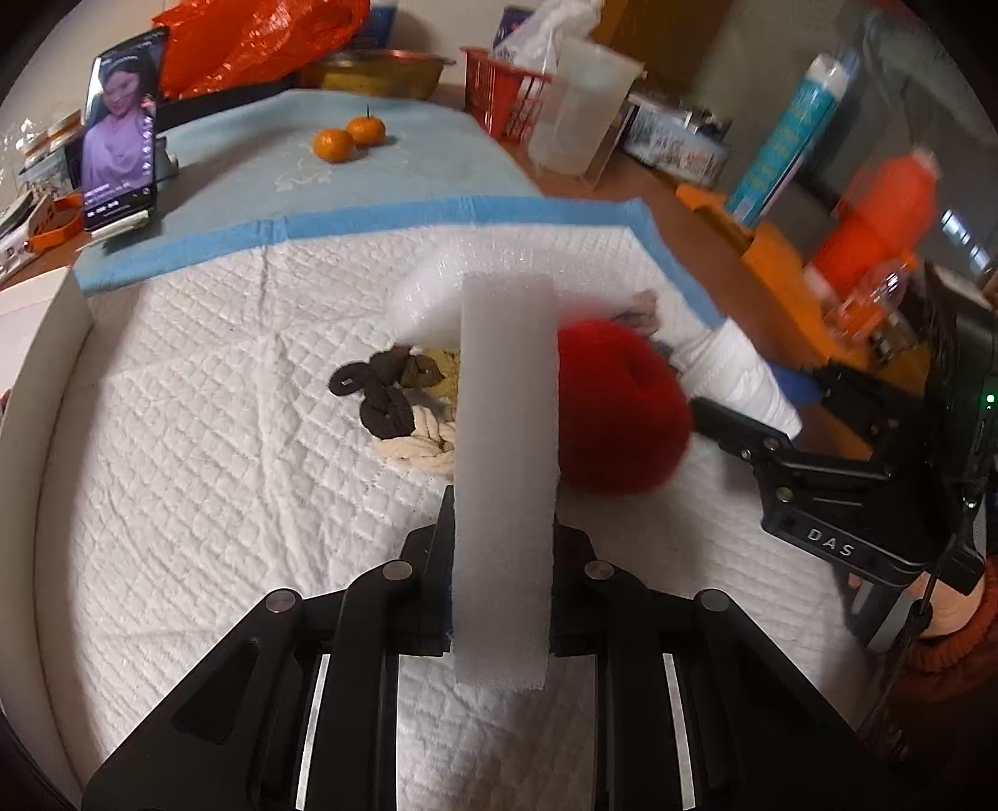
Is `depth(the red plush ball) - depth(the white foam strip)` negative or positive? positive
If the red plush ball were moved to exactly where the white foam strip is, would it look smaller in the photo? no
